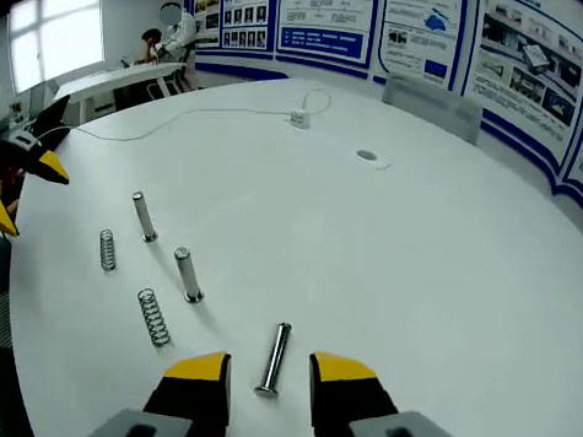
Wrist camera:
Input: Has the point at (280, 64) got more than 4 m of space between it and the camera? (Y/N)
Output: N.
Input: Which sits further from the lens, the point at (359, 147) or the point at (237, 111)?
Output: The point at (237, 111).
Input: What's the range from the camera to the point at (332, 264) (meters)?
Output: Approximately 0.256 m.
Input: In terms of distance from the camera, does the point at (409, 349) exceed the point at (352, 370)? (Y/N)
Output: Y.
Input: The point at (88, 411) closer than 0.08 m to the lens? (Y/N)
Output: N.
